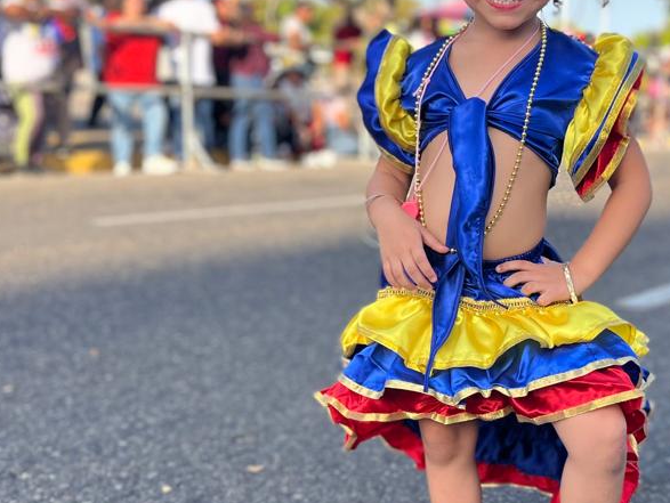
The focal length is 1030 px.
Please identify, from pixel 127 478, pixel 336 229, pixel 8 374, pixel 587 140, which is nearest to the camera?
pixel 587 140

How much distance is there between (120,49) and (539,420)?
9.31 metres

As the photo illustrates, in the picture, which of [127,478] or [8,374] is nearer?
[127,478]

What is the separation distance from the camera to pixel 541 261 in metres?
1.95

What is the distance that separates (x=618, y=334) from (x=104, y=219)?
19.5 feet

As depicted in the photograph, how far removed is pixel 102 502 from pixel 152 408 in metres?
0.73

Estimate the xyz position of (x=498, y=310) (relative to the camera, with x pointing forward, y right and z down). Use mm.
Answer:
(1871, 299, 109)

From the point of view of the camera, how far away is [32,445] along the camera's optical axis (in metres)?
3.05

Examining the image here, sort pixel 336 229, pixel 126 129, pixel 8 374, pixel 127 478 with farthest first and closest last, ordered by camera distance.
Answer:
pixel 126 129
pixel 336 229
pixel 8 374
pixel 127 478

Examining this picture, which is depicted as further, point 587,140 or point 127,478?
point 127,478

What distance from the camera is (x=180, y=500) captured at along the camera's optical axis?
2.68 m

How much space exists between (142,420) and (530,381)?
1770 mm

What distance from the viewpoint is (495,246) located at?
6.28 feet

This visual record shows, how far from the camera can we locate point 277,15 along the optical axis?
4169cm

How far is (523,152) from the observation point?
74.6 inches

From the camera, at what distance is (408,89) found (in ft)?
6.54

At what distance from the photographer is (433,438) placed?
6.41 ft

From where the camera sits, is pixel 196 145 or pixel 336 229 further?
pixel 196 145

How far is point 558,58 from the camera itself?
1.90 meters

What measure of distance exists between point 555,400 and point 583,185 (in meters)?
0.41

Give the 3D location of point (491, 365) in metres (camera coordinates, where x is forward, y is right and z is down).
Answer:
(1.80, 0.28, 0.20)

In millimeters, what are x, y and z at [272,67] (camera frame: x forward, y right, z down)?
(13379, -791, -2354)

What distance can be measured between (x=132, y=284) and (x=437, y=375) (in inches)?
142
